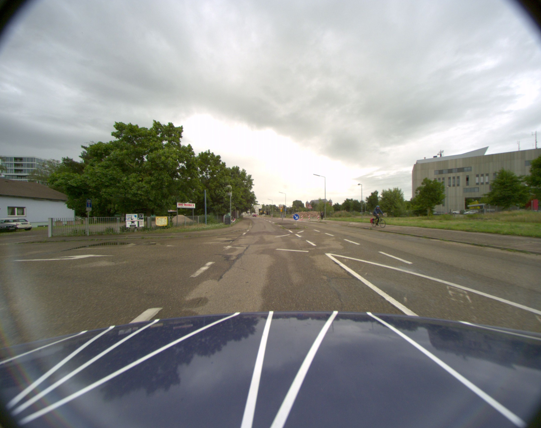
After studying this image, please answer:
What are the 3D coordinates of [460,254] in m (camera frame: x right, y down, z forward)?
(6.90, 1.47, 6.86)

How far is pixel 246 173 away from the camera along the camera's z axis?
51208mm

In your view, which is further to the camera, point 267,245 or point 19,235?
point 19,235

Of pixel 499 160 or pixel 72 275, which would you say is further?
pixel 499 160

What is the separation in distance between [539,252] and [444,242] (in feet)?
8.63

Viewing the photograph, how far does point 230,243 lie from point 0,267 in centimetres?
817

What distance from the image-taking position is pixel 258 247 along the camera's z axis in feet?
30.3

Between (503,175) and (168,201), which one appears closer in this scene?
(168,201)

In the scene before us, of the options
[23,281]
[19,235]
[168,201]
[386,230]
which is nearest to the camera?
[23,281]

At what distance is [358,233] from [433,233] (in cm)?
442

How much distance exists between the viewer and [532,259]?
5.83 m

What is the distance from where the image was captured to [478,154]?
77681 mm

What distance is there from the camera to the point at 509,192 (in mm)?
32864

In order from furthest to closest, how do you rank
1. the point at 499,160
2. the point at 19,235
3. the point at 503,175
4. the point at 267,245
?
1. the point at 499,160
2. the point at 503,175
3. the point at 19,235
4. the point at 267,245

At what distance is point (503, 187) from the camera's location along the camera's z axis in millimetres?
33967

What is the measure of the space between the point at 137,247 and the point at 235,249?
549 centimetres

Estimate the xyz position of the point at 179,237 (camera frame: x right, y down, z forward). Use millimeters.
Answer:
(-6486, 1671, 13527)

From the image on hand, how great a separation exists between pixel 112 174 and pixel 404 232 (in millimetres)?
21131

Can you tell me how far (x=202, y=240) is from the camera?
12370mm

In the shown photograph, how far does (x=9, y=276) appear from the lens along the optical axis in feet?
18.5

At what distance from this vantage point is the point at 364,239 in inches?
432

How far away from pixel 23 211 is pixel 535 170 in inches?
2461

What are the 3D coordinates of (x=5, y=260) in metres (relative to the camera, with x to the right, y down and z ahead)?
(-10.82, 1.89, 7.80)
